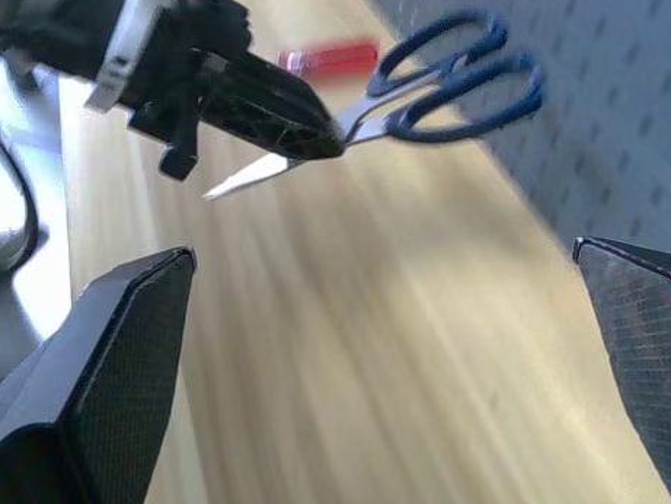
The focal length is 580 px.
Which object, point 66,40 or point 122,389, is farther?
point 66,40

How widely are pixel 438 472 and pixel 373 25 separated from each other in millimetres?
369

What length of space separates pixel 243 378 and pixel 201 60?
6.48 inches

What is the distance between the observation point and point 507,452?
0.283 metres

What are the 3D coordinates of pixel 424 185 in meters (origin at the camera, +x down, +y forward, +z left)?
(-0.044, 0.384, -0.060)

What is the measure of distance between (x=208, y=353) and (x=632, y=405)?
0.849 feet

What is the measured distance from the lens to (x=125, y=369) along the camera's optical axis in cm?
7.4

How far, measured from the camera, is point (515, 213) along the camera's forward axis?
36.2 centimetres

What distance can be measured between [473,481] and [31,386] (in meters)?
0.251

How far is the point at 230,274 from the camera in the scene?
13.67 inches

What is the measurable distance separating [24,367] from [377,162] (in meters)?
0.344

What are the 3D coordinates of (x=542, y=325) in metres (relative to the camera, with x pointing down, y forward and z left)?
(0.040, 0.320, -0.114)

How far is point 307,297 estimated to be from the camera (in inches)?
13.24

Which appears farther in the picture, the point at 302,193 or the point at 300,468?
the point at 302,193

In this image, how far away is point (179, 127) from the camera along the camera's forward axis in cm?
25.5

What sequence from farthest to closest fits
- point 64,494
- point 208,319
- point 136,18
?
1. point 208,319
2. point 136,18
3. point 64,494

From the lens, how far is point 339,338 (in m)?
0.320

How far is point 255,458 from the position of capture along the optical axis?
28.7 cm

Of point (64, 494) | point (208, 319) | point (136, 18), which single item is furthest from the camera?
point (208, 319)

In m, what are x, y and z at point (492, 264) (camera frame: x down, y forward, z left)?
(0.007, 0.344, -0.094)

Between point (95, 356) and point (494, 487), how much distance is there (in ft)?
0.821

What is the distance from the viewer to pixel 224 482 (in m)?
0.283
